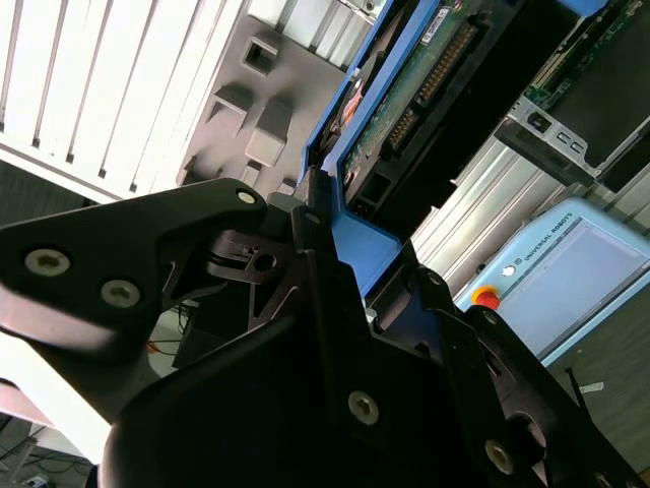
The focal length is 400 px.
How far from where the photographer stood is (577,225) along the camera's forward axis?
500mm

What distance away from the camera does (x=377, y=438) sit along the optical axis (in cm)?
6.3

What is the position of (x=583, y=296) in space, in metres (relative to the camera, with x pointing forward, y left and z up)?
(0.576, -0.375, -0.079)

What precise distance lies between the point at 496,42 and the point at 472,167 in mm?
413

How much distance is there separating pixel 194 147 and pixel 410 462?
1.519 ft

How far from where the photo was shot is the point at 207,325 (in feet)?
4.090

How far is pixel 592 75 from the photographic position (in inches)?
16.16

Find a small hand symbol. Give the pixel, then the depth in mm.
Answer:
(508, 268), 529 mm

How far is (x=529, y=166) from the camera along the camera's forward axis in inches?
19.57

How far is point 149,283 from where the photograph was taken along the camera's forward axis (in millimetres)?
72

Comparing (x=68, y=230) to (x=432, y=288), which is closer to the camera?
(x=68, y=230)

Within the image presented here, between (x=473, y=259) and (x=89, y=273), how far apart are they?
22.20 inches

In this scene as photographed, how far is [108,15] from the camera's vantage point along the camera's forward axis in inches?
16.06

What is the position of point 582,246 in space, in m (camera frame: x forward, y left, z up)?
(0.525, -0.340, -0.006)

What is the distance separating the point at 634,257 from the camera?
0.544 m

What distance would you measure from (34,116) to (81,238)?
506 mm

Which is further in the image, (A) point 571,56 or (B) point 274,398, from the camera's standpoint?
(A) point 571,56

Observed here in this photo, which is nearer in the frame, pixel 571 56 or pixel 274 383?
pixel 274 383
